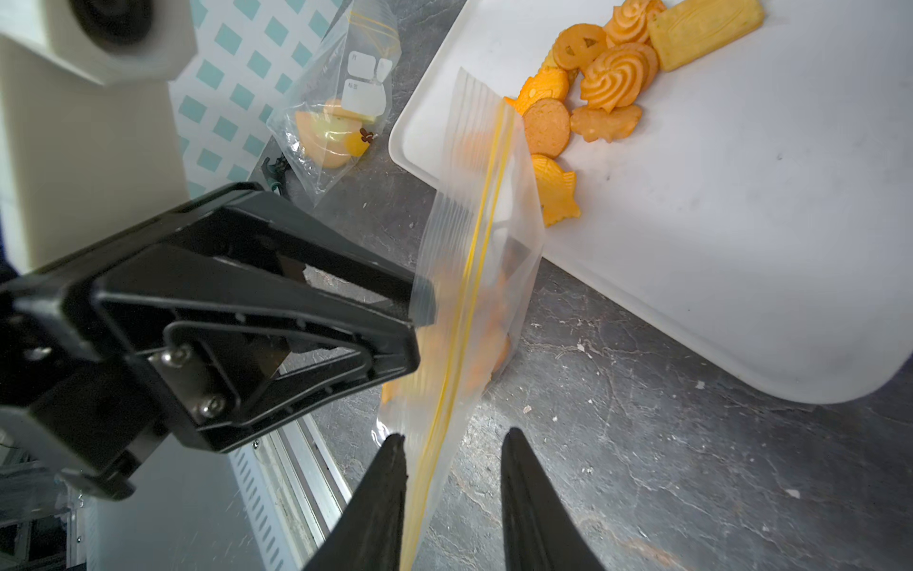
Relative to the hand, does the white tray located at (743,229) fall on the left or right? Right.
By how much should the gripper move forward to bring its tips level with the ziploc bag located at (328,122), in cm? About 30.1 centimetres.
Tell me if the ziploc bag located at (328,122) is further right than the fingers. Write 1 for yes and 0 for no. 0
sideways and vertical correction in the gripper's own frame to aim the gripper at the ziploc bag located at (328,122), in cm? Left: 12.9 centimetres; up: 7.3 centimetres.
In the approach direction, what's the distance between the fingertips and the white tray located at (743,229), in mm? About 115 millimetres.
